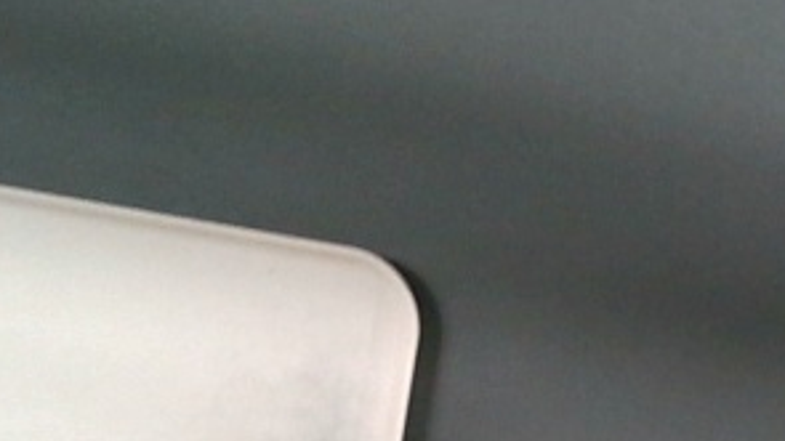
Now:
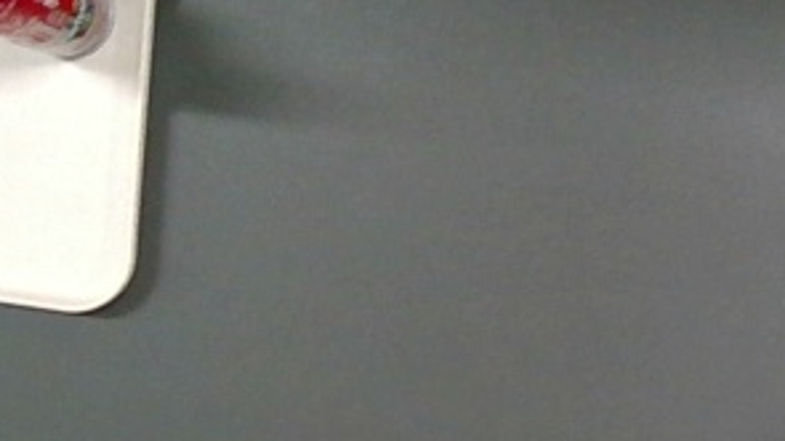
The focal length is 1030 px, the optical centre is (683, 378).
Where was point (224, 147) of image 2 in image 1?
out of view
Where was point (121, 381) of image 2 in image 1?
out of view
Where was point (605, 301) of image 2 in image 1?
out of view
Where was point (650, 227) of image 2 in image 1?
out of view
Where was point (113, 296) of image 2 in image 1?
out of view
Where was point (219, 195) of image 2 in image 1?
out of view
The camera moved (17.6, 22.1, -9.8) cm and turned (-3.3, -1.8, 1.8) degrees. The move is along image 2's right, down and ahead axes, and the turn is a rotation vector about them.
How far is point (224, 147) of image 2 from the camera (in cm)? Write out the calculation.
In image 1: out of view, so can't triangulate
Depth by eye ≈ 56.3 cm
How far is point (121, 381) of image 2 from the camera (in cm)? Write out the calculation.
In image 1: out of view, so can't triangulate
Depth by eye ≈ 57.8 cm
